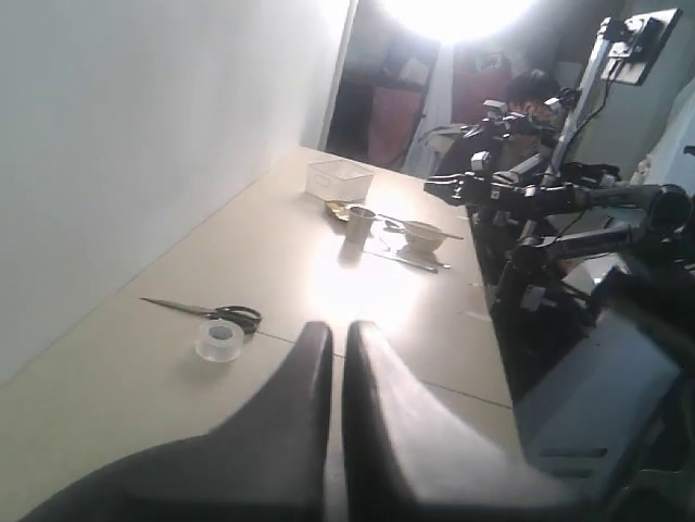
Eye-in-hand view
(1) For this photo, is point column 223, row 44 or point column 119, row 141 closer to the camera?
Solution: Point column 119, row 141.
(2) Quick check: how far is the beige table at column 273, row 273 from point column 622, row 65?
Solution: About 0.95 meters.
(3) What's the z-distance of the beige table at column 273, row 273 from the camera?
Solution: About 1.14 meters.
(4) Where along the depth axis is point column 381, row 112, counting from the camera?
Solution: About 3.55 meters.
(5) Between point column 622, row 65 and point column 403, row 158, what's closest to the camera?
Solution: Point column 622, row 65.
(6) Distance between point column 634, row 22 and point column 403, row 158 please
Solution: About 2.34 meters.
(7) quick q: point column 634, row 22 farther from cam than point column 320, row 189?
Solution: Nope.
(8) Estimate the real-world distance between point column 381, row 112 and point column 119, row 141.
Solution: About 2.86 meters.
